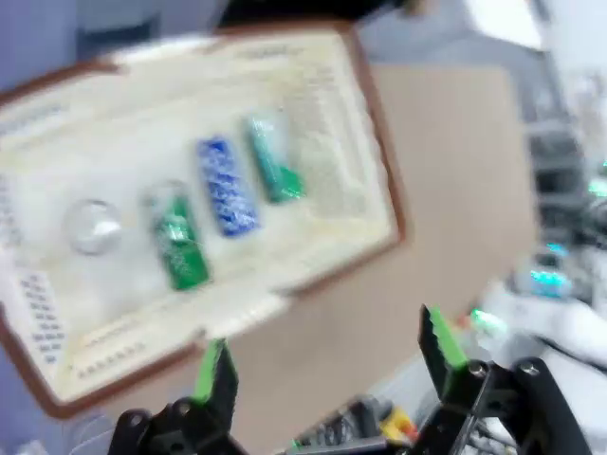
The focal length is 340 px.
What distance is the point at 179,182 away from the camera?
1.426 ft

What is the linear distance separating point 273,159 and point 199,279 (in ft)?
0.639

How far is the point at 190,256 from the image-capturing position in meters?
0.417

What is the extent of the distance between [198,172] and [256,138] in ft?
0.306

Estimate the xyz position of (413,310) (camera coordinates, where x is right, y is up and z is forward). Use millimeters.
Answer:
(237, -155, 669)

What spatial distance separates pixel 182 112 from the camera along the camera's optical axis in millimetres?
428

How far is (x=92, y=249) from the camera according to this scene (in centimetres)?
37.7

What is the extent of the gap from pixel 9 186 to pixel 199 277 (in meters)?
0.276

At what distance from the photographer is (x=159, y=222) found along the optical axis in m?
0.411

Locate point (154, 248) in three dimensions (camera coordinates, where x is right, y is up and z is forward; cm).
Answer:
(-18.7, -1.8, 41.9)

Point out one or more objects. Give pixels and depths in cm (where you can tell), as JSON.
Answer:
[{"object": "basket", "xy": [312, 114]}, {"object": "teal-green can", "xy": [274, 159], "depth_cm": 47.9}, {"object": "green can", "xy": [179, 243]}, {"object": "blue can", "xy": [227, 186], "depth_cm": 45.3}]

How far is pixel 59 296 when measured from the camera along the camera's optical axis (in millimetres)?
350

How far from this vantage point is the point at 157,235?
16.40 inches

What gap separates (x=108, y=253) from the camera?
38.8cm
